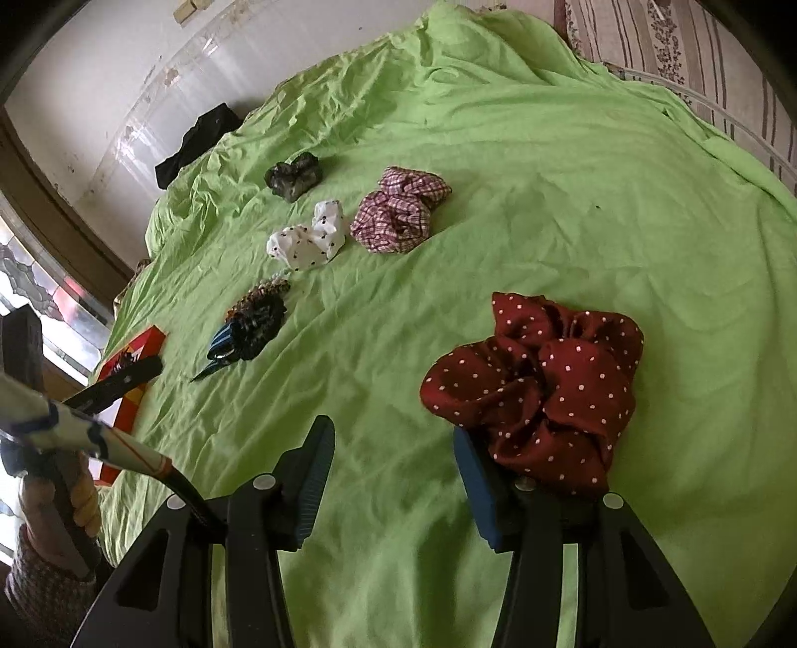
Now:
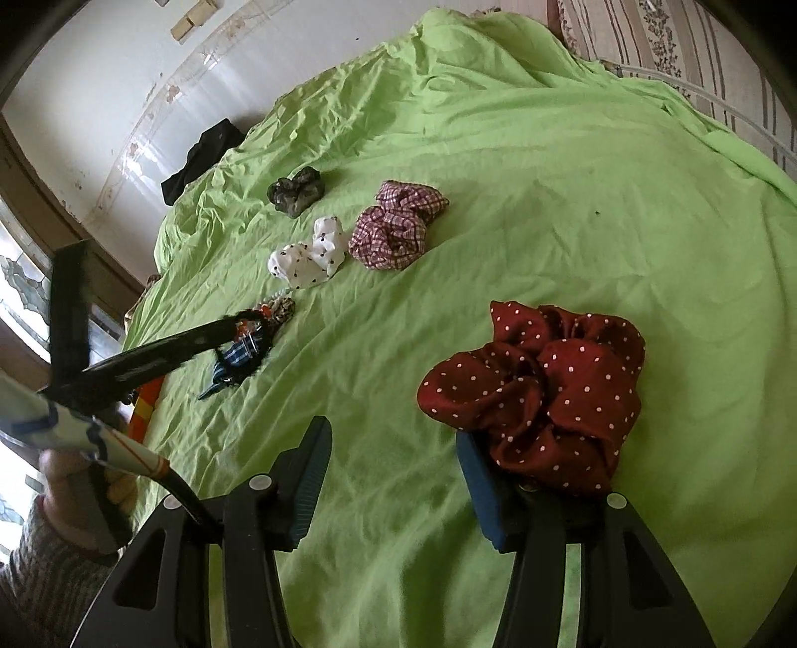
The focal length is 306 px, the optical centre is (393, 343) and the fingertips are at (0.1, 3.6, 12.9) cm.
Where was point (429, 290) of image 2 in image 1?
[433, 273]
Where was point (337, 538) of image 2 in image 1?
[344, 516]
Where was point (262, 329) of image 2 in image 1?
[259, 311]
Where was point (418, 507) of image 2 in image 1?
[428, 483]
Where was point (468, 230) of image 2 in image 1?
[471, 217]
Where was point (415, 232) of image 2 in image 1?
[420, 216]
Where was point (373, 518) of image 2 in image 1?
[381, 495]
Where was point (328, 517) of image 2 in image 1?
[334, 495]
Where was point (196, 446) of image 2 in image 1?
[190, 429]
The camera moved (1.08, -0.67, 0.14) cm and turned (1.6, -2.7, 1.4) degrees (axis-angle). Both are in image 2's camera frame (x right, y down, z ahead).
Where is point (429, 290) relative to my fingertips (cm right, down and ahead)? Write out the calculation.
In image 1: (433, 273)
Lens distortion: small
With the camera's turn undone = (433, 273) rotated by (-1.6, 2.7, -1.4) degrees = (446, 280)
Shift in x = 446 - 429 = 17 px
Pixels from centre = 446 - 393 = 53 px
Depth = (focal length * move right - pixels from centre * move ahead) / shift = (306 * 1.08 - 53 * 0.14) / 17 = (330.48 - 7.42) / 17 = 323.06 / 17 = 19.0 cm
Right of the camera = (x - centre x) * depth / focal length = (429 - 393) * 19.0 / 306 = 2.2 cm
Down from the camera = (y - centre y) * depth / focal length = (290 - 343) * 19.0 / 306 = -3.3 cm
From the fingertips = (right, down, depth) - fingertips = (2.2, -3.3, 19.0) - (0.1, 3.6, 12.9) = (2.1, -6.9, 6.1) cm
Is that point where the fingertips would close? no
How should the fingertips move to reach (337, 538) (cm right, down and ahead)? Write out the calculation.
In image 1: (344, 516)
Lens distortion: too large to triangulate
Estimated depth ~ 12.1 cm
Right of the camera ~ -2.6 cm
Down from the camera ~ 9.1 cm
From the fingertips = (right, down, depth) - fingertips = (-2.6, 9.1, 12.1) - (0.1, 3.6, 12.9) = (-2.7, 5.5, -0.8) cm
Is that point where the fingertips would close? no
